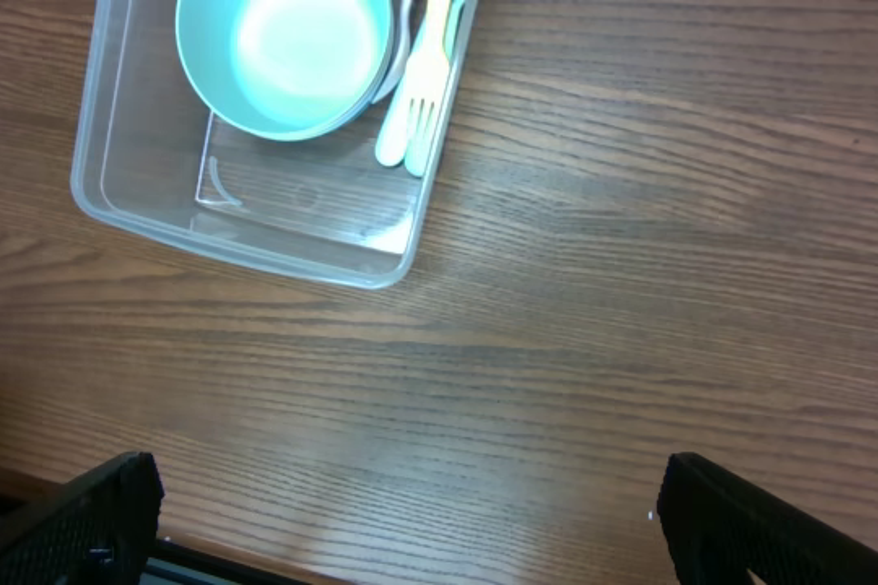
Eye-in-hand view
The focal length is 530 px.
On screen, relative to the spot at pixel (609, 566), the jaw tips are higher.
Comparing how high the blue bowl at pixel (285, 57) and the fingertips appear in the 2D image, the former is higher.
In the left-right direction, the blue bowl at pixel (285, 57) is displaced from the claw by 0.08 meters left.
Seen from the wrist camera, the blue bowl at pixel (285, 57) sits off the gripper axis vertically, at 0.07 meters up.
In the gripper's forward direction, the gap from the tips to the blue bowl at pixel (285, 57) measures 0.29 meters.
